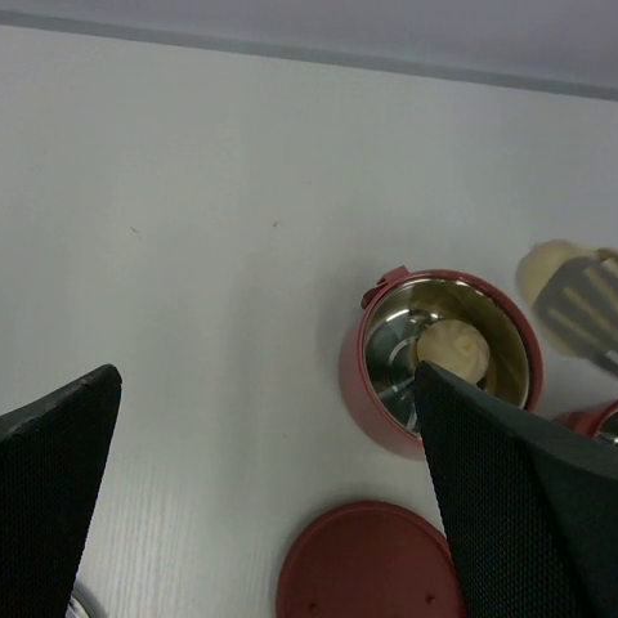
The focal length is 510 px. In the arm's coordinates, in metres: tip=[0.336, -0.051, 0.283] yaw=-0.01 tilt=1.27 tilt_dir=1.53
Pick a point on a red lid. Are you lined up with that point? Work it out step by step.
Red lid: pixel (367, 559)
Where the gripper would land if lowered vertically: (238, 462)
Gap right in the image ≈ 0.097 m
Gap up in the image ≈ -0.071 m
Image right, in the arm's axes = (cos(yaw), sin(yaw)) = (cos(-0.01), sin(-0.01)) = (1.000, -0.010)
Image up, in the arm's axes = (-sin(yaw), cos(yaw)) = (0.010, 1.000)
Move = gap right × image right + gap up × image up = 0.097 × (1.000, -0.010) + (-0.071) × (0.010, 1.000) = (0.096, -0.072) m
Goal = tip + move = (0.336, -0.051) + (0.096, -0.072) = (0.432, -0.123) m
Distance to move = √(0.096² + (-0.072)²) = 0.120 m
Lined up (within 0.02 m)? 0.120 ≥ 0.02, so no
